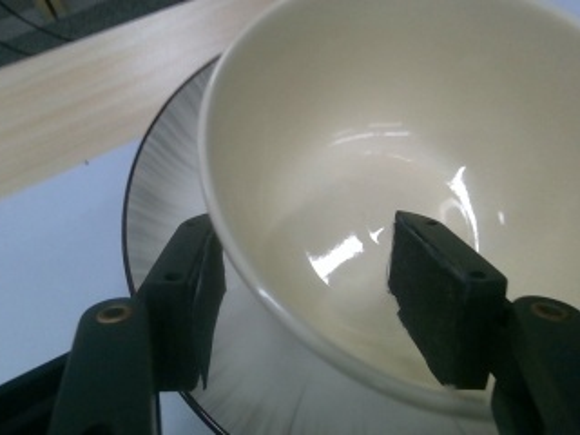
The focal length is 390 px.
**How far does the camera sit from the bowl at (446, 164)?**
5.5 inches

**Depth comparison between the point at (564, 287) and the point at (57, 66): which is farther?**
the point at (57, 66)

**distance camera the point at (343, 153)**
5.5 inches

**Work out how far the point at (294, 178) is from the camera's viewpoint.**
5.0 inches

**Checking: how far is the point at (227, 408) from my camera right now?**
4.4 inches

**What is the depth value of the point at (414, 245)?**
3.3 inches

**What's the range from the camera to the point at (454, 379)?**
2.9 inches

